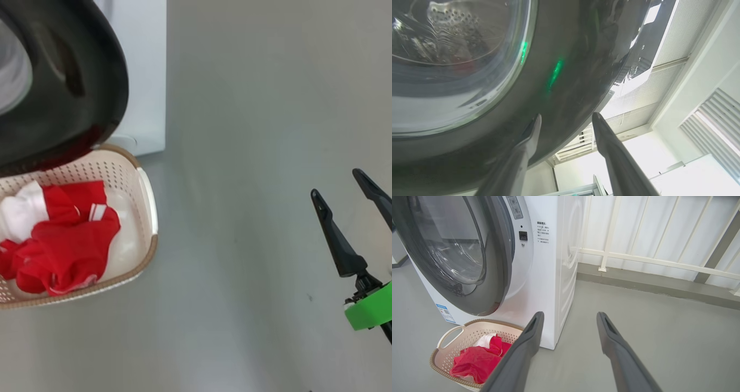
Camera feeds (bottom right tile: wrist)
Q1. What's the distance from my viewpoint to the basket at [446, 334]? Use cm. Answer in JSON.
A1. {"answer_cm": 43.9}

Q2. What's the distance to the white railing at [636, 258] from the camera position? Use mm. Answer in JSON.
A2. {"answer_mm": 1072}

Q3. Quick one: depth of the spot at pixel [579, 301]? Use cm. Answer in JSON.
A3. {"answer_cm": 89.6}

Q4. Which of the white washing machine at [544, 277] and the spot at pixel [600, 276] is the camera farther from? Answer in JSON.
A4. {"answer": "spot at pixel [600, 276]"}

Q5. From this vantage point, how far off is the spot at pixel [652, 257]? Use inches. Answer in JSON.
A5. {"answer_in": 43.6}

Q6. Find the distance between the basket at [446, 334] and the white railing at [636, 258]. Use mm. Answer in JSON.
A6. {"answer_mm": 1242}

